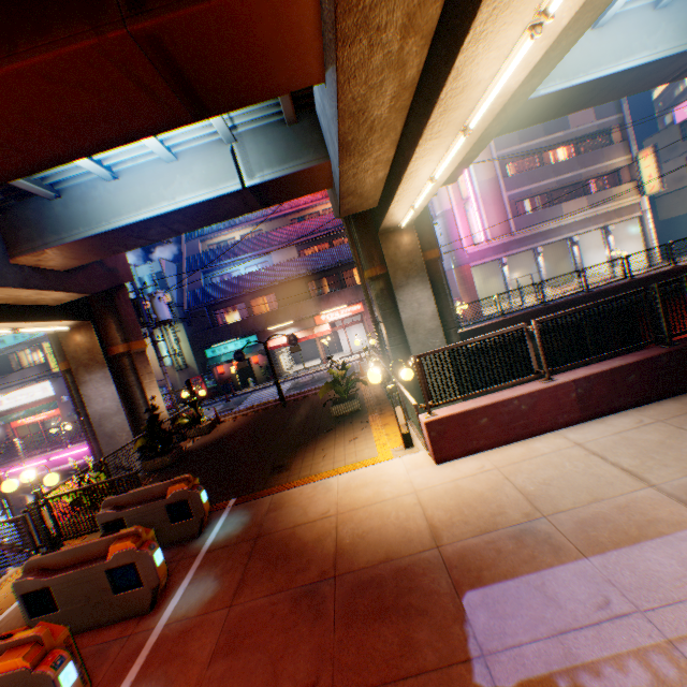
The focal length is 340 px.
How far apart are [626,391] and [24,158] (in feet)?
39.3

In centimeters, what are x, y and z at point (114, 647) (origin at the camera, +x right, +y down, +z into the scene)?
(-313, 415, 469)

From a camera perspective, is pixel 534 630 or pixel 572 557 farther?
pixel 572 557

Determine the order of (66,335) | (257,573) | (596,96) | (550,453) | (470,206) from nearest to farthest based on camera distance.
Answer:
(257,573), (550,453), (596,96), (66,335), (470,206)

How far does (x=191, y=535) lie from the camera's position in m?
6.90

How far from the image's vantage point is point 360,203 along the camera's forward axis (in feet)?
37.9

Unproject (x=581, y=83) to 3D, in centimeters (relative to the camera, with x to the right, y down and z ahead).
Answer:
(664, -726, 959)

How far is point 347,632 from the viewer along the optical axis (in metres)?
3.88

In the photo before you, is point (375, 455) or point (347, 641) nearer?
point (347, 641)

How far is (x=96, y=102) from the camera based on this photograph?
5301 mm

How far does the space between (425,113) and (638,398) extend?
6.78 meters

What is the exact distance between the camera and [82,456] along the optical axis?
59.3 feet

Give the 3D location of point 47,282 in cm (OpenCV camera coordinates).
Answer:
(-942, -193, 1095)

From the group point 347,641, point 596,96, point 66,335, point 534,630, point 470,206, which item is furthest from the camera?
point 470,206

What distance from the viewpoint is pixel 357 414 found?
38.4ft

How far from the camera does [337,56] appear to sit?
4676 mm

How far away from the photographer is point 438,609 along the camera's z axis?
12.6 feet

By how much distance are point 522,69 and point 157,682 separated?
374 inches

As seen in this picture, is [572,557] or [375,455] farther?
[375,455]

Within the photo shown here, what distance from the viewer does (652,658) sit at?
2.84m

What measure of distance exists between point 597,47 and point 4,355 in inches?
1606

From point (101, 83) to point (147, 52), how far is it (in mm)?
893

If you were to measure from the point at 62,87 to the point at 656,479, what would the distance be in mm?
9995
